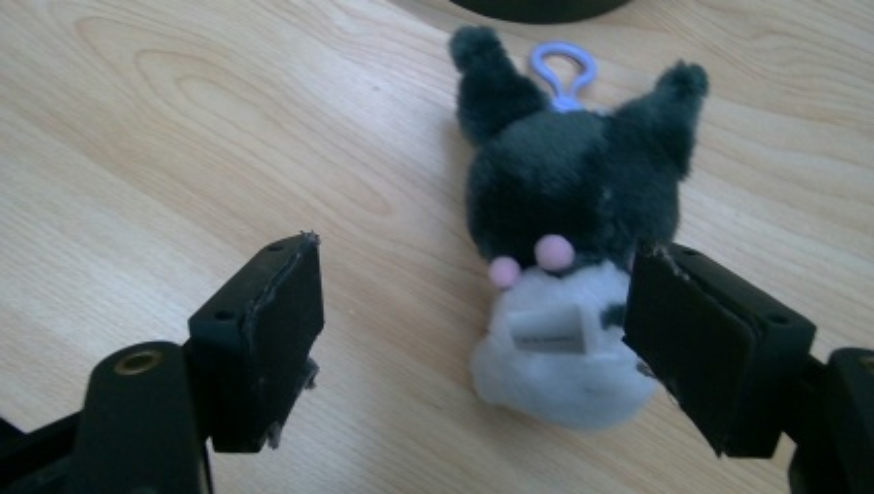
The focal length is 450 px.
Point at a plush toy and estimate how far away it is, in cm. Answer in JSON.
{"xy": [578, 171], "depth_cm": 12.9}
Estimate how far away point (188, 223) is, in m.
0.173
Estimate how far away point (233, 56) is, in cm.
18.7
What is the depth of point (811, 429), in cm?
6.2
